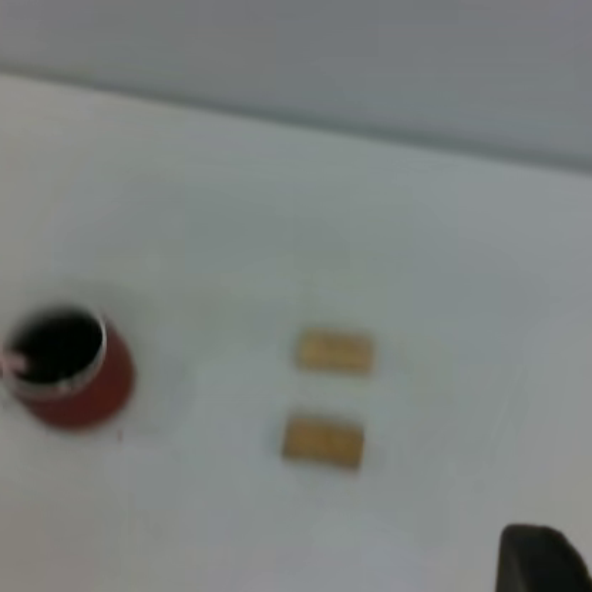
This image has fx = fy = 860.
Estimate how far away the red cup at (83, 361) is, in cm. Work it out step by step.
True size ≈ 10.2 cm
Edge pixels: (7, 387), (126, 348)
Apparent size = √((126 − 7)² + (387 − 348)²) = 125 px
Distance from the camera = focal length × true size ÷ apparent size = 860 × 10.2 ÷ 125 = 70.2 cm
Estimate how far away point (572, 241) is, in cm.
78.3
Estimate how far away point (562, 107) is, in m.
0.754
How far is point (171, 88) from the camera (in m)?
0.853
